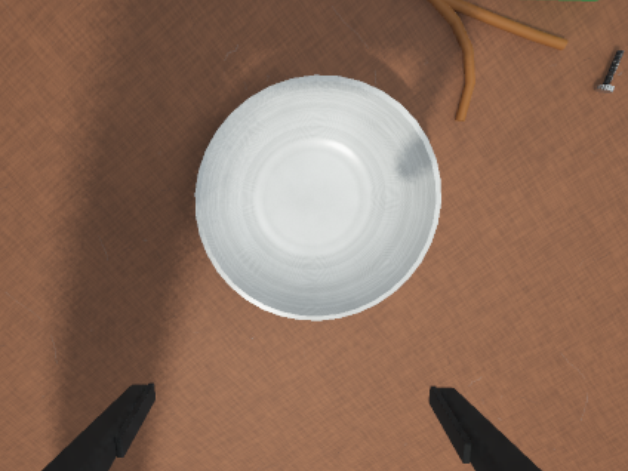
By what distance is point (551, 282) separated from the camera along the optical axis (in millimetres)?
312

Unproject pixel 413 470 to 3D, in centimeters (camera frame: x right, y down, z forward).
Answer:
(8.3, 20.0, 34.3)

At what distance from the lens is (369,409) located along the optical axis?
1.067 ft

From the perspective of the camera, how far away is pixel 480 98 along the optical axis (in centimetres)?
27.7

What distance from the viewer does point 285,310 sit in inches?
10.23

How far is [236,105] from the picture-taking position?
10.39 inches

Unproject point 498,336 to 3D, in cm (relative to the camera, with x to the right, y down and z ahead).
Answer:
(13.8, 7.8, 31.9)

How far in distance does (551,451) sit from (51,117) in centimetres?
45.7

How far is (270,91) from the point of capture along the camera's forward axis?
8.96 inches

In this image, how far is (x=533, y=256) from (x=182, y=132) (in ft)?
0.849

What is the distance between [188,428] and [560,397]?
0.299 metres

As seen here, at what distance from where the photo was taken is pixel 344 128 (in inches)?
10.34

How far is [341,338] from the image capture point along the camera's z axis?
0.308 meters
